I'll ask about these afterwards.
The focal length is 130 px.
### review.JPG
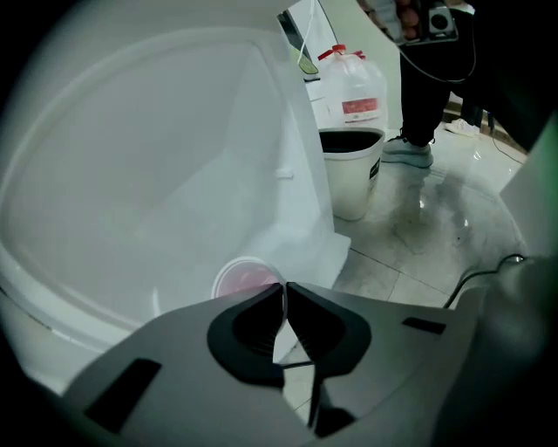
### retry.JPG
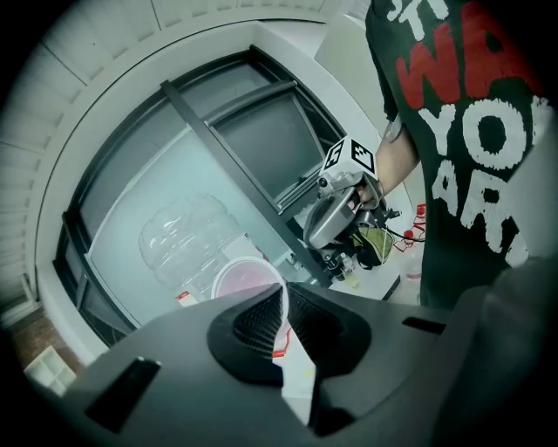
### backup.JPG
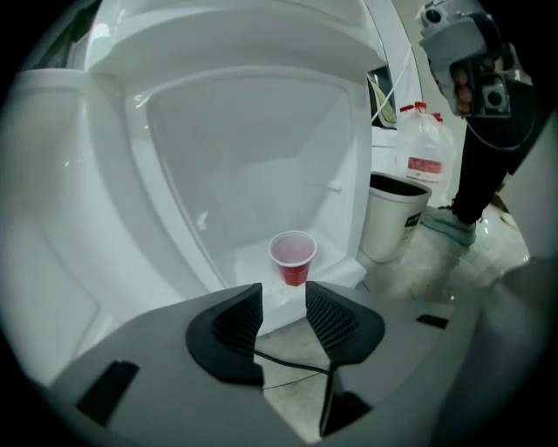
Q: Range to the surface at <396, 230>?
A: About 0.257 meters.
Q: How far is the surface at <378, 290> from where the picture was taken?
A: About 0.272 meters.
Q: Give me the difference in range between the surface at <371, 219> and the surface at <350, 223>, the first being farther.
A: About 0.060 meters.
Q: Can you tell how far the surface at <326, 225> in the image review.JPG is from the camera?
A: About 0.271 meters.
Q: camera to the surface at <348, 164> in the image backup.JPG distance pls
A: About 0.193 meters.
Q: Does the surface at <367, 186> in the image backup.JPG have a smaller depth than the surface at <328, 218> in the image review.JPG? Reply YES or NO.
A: YES.
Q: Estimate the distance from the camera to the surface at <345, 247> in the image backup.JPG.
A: About 0.267 meters.
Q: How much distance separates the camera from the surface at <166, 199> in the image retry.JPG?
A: About 0.742 meters.
